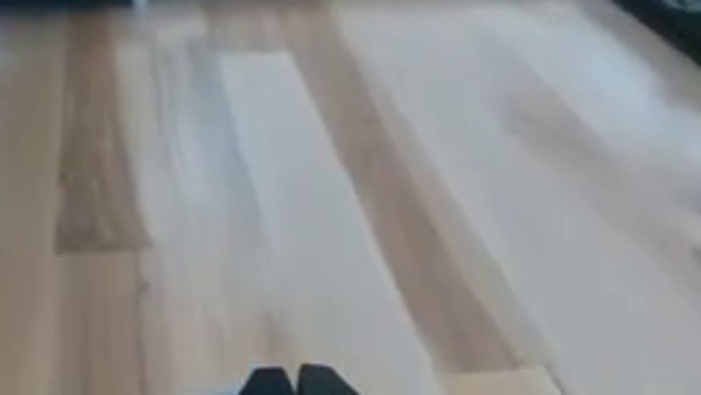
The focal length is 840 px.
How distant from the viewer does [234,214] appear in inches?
14.41

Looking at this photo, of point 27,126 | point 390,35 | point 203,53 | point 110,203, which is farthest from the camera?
point 390,35

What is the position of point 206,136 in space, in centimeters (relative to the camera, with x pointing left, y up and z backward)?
(7.3, 3.1, -42.1)

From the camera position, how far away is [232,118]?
0.438 metres

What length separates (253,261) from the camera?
339 mm

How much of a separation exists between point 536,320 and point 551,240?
5.5 cm

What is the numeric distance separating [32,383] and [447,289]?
16.0 centimetres

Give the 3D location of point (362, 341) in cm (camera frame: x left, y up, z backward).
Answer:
(-0.4, -5.2, -30.5)

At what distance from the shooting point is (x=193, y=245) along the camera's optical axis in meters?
0.344

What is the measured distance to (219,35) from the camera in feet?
1.713

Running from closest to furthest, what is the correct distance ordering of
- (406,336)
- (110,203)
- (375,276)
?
(406,336) → (375,276) → (110,203)

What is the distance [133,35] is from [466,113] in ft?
0.684

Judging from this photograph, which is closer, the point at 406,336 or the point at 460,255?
the point at 406,336

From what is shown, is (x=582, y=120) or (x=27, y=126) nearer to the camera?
(x=27, y=126)

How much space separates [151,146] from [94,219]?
0.065 meters

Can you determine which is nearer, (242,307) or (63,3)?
(242,307)

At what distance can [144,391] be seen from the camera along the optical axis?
274mm

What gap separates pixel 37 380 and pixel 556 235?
221 millimetres

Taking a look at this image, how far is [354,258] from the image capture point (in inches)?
13.64

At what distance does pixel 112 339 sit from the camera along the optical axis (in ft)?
0.960

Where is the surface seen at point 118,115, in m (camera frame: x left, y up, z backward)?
(0.121, 0.043, -0.430)

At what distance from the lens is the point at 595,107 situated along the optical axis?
473 millimetres

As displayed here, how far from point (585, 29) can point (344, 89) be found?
179 millimetres
